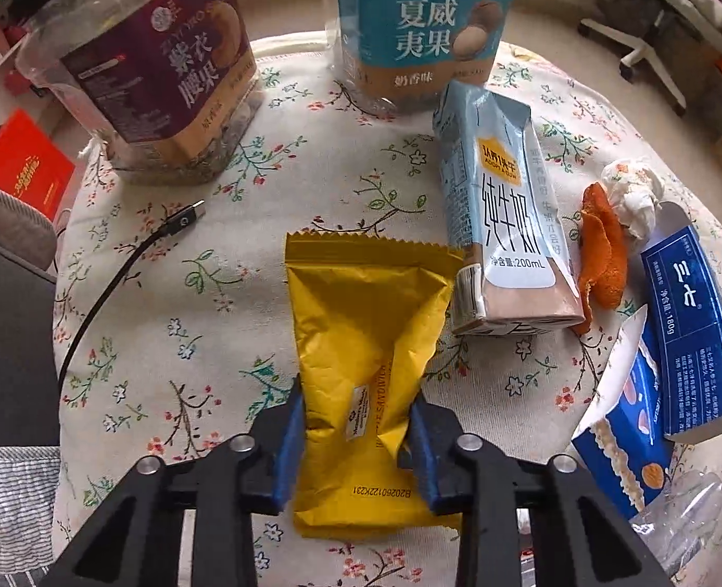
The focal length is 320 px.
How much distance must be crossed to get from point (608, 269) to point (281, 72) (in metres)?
0.247

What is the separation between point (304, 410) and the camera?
99mm

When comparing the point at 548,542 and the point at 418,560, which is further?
the point at 418,560

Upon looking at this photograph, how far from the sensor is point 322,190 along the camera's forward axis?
15.5 cm

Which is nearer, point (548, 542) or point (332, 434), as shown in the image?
point (548, 542)

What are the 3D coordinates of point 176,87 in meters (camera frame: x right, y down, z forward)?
(-0.081, -0.093, 0.103)

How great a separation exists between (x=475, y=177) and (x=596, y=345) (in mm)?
106

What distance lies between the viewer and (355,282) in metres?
0.100

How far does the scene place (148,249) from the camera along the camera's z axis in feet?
0.484

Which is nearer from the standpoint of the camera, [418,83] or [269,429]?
[269,429]

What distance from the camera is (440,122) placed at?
14.0cm

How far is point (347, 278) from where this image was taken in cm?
9.9

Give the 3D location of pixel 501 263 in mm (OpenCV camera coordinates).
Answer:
(50, -11, 107)

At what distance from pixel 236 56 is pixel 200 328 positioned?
15.1 centimetres

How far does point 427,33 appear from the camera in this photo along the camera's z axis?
12.0 cm

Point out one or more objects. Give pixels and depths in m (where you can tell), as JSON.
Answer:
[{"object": "crushed clear bottle", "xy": [686, 512]}, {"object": "torn blue box", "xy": [691, 335]}, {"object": "crumpled tissue", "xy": [631, 194]}, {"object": "black cable", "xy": [118, 277]}, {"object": "yellow snack wrapper", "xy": [363, 345], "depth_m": 0.105}, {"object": "milk carton", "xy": [509, 220], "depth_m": 0.115}]

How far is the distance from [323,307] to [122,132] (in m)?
0.137

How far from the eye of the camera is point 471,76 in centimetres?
15.6
